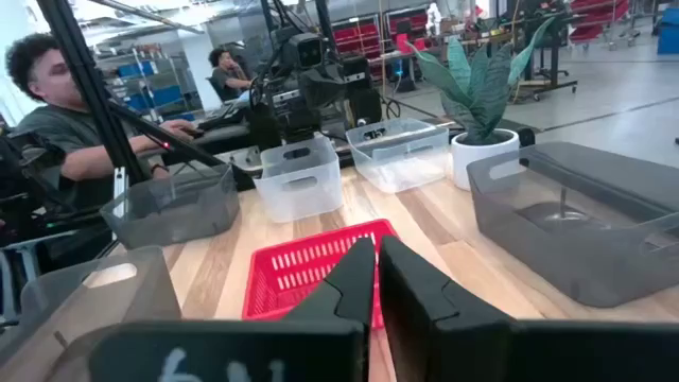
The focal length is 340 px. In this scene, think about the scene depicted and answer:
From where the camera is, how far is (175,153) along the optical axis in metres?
0.812

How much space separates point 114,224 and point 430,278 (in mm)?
635

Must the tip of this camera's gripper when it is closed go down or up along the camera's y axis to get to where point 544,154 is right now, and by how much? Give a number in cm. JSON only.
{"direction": "up", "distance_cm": 6.9}

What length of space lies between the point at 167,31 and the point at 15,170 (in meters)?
2.646

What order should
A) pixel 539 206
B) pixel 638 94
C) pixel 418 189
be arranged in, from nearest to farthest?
pixel 539 206
pixel 418 189
pixel 638 94

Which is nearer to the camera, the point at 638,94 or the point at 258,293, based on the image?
the point at 258,293

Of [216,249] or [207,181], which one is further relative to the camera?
[207,181]

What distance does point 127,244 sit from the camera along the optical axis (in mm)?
578

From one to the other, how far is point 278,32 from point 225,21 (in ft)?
9.269

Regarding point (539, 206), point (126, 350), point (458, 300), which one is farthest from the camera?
point (539, 206)

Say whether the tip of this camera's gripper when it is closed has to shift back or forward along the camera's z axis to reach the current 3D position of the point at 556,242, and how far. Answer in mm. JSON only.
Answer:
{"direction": "forward", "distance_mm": 182}

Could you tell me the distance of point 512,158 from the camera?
447 millimetres

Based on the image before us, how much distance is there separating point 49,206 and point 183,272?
1.772 ft

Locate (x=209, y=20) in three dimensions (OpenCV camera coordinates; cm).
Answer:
(-115.1, -148.7, 294.6)

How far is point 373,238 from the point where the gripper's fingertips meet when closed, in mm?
291

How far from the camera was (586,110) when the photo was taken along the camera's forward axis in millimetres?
2758

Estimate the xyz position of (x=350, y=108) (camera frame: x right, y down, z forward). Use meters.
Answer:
(0.016, -0.175, 0.715)

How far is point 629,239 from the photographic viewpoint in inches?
10.47

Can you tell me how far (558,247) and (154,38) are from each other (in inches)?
134.19

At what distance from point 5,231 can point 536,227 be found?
1.018m

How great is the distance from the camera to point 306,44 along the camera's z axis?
564 mm

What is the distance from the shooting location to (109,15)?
2737 millimetres

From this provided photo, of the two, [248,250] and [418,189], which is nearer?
[248,250]

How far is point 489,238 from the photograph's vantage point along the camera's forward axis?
412 millimetres

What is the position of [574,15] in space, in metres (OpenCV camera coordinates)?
(2.399, -1.838, 3.519)

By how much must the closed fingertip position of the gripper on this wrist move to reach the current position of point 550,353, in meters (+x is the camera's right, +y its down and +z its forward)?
(0.010, -0.002, -0.075)

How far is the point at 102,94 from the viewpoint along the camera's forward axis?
26.22 inches
